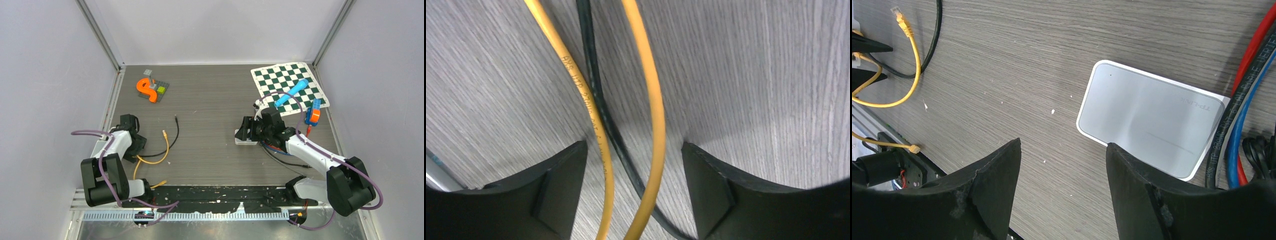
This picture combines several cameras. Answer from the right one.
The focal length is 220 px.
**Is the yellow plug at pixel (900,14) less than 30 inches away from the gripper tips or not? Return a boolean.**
true

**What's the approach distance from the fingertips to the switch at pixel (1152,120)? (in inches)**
1.0 inches

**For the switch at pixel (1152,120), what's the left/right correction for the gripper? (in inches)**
2.8 inches right

